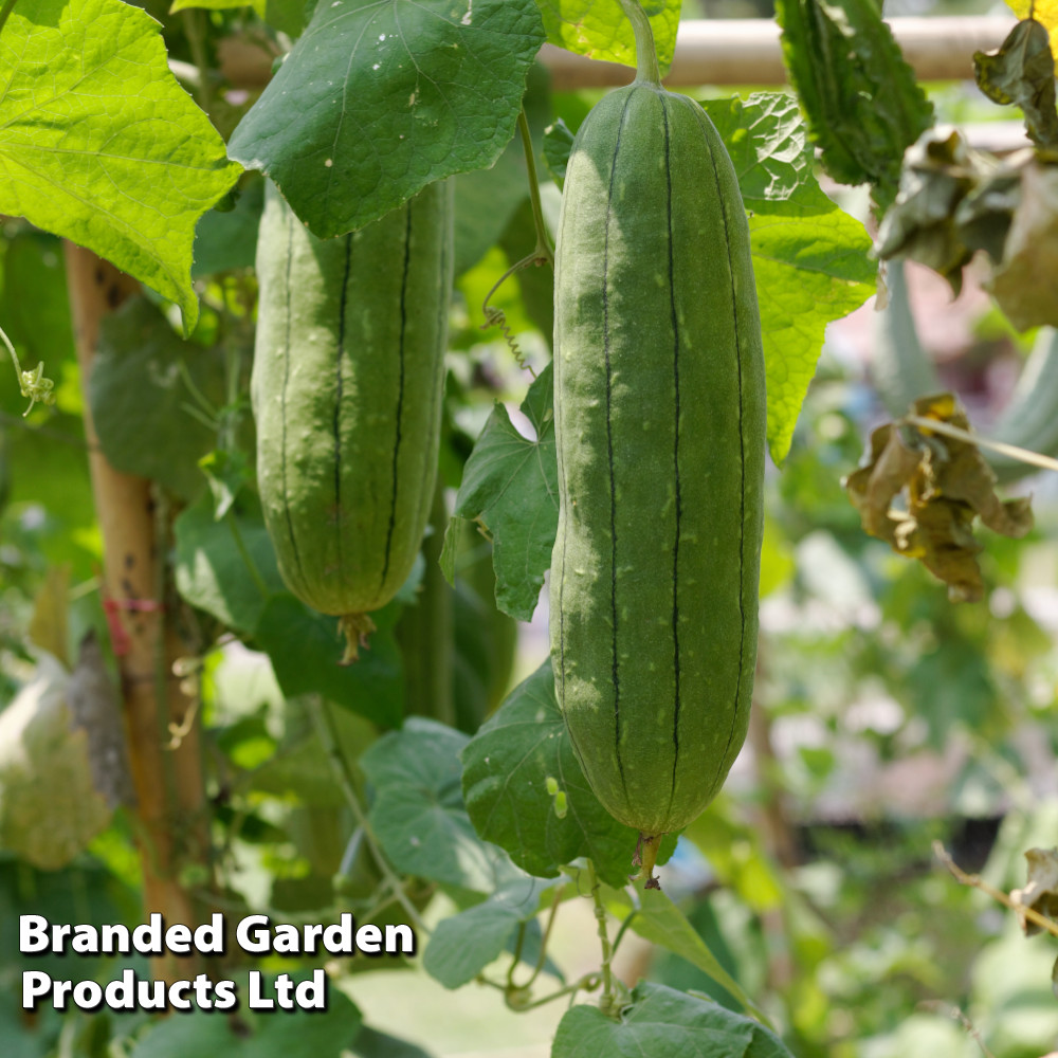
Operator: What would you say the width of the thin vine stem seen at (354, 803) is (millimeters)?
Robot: 5 millimetres
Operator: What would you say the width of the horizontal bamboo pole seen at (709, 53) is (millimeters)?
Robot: 31 millimetres
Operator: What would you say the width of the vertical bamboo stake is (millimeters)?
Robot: 31 millimetres
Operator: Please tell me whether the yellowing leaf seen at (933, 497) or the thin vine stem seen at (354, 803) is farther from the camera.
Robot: the thin vine stem
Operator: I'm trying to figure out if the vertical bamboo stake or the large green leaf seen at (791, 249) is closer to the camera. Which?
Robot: the large green leaf
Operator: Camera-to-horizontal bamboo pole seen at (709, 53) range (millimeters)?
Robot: 966 millimetres
